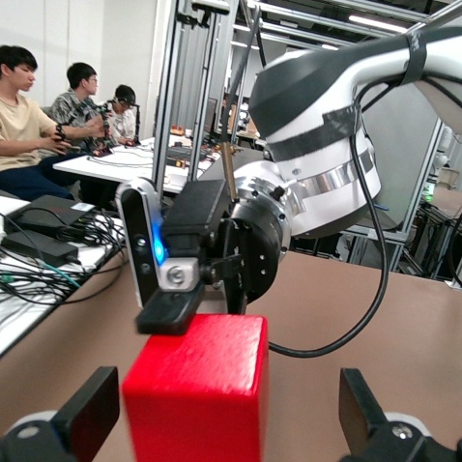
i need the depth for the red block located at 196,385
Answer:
Roughly 7 in.
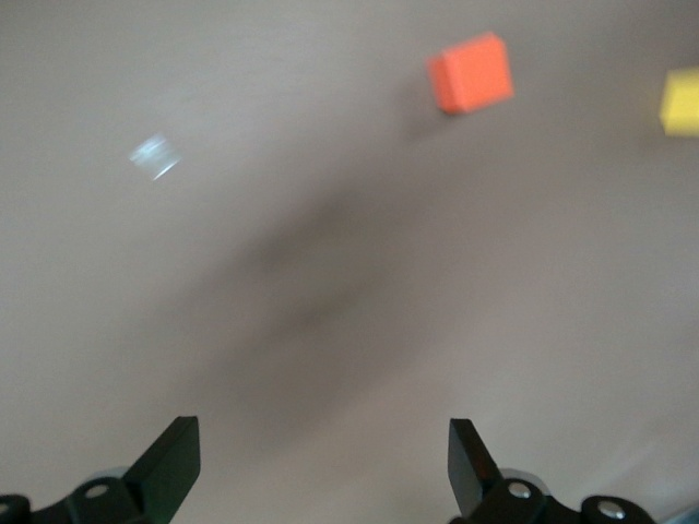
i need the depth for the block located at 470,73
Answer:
Roughly 15 in.
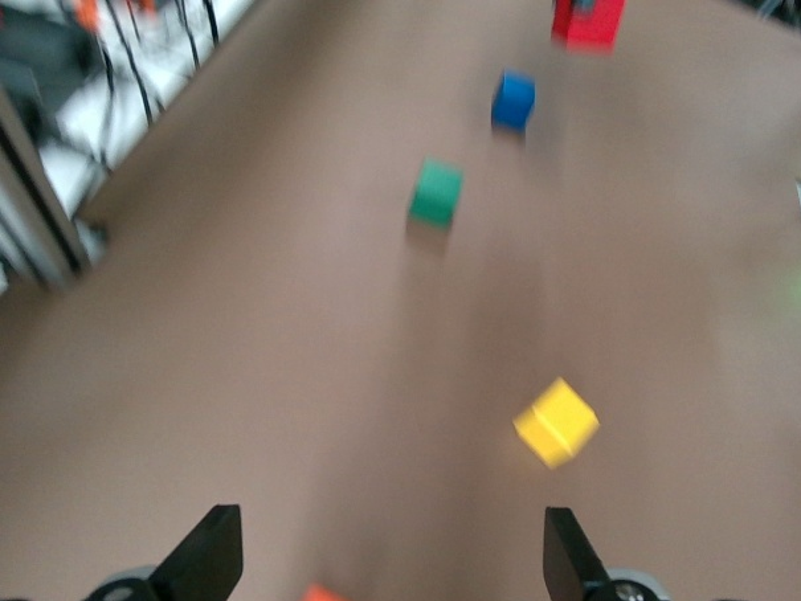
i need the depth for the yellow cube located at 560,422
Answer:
Roughly 20 in.
